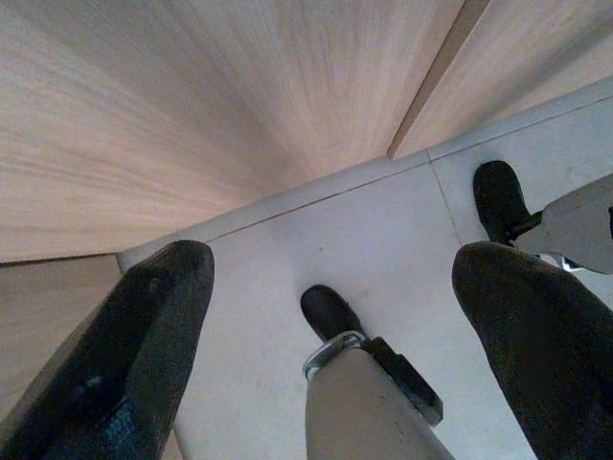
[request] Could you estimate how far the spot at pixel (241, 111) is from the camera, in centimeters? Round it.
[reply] 25 centimeters
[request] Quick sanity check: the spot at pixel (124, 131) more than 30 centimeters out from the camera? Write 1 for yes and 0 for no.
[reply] 0
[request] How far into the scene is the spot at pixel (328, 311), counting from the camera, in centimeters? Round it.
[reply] 62 centimeters
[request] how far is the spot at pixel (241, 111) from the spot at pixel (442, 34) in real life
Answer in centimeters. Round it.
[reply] 14 centimeters
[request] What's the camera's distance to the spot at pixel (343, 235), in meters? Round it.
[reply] 0.65 meters
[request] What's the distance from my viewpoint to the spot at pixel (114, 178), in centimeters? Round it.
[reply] 29 centimeters
